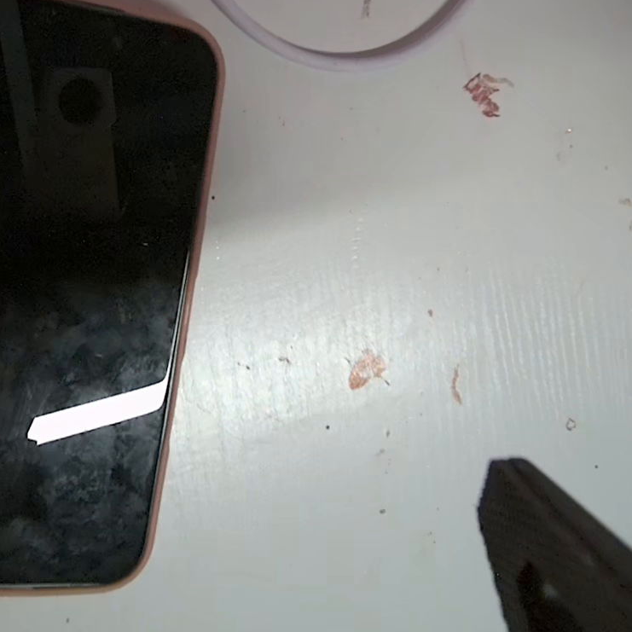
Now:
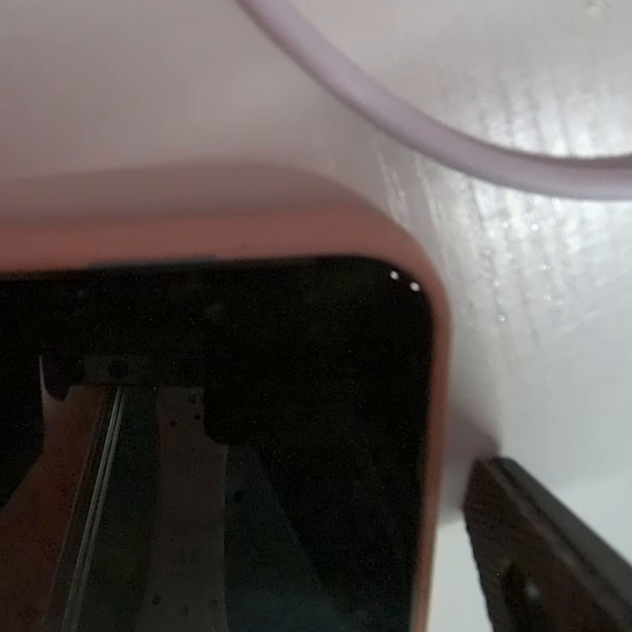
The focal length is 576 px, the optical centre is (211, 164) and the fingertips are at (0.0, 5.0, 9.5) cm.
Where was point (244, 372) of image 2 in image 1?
[123, 80]
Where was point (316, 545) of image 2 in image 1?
[147, 197]
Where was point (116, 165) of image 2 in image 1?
out of view
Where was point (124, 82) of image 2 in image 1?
out of view
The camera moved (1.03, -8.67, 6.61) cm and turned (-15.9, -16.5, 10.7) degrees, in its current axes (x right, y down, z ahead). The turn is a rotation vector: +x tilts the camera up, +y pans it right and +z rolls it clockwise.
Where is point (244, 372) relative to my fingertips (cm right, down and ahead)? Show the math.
Match in image 1: (123, 80)
Lens distortion: small
Corrected for the turn = (123, 80) rotated by (15.9, 16.5, -10.7) degrees = (259, -90)
Parallax in y = -90 - 372 = -462 px
Pixels from centre = -90 - 164 = -254 px
Depth = (focal length * move down - pixels from centre * move ahead) / parallax = (576 * (-8.67) - (-254) * 6.61) / (-462) = (-4993.92 - (-1678.94)) / (-462) = -3314.98 / (-462) = 7.2 cm
Right of the camera ≈ 0.4 cm
Down from the camera ≈ 2.4 cm
Offset = (right, down, depth) - fingertips = (0.4, 2.4, 7.2) - (0.0, 5.0, 9.5) = (0.4, -2.6, -2.3) cm
Would closing now pinch that exact spot? no
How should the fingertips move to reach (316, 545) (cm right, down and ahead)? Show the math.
Match in image 1: (147, 197)
Lens distortion: small
Corrected for the turn = (147, 197) rotated by (15.9, 16.5, -10.7) degrees = (307, 30)
Parallax in y = 30 - 545 = -515 px
Pixels from centre = 30 - 164 = -134 px
Depth = (focal length * move down - pixels from centre * move ahead) / parallax = (576 * (-8.67) - (-134) * 6.61) / (-515) = (-4993.92 - (-885.74)) / (-515) = -4108.18 / (-515) = 8.0 cm
Right of the camera ≈ 1.4 cm
Down from the camera ≈ 4.9 cm
Offset = (right, down, depth) - fingertips = (1.4, 4.9, 8.0) - (0.0, 5.0, 9.5) = (1.4, -0.1, -1.5) cm
Would closing now pinch that exact spot? yes
